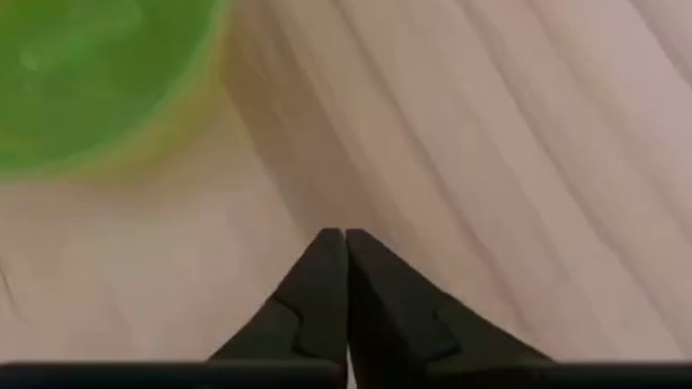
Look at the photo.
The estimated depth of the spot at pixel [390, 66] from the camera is 19.4 cm.
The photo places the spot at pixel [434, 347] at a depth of 6.5 cm.
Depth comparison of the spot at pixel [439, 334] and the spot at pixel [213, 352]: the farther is the spot at pixel [213, 352].
